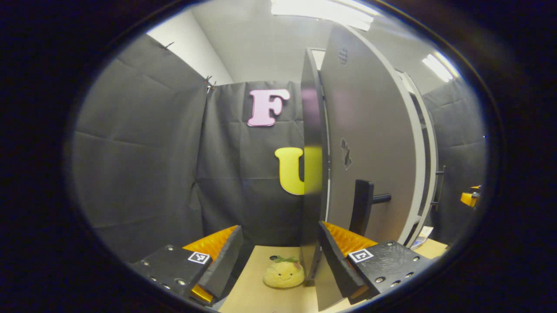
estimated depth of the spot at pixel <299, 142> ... 86.3 centimetres.
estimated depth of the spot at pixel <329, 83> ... 28.4 centimetres.
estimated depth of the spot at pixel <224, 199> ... 77.2 centimetres.
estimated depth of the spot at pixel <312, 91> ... 37.8 centimetres.
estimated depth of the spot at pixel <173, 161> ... 60.2 centimetres.
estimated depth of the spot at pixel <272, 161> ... 84.3 centimetres.
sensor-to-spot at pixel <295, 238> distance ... 79.9 centimetres.
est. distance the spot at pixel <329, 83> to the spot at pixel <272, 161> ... 62.9 centimetres.
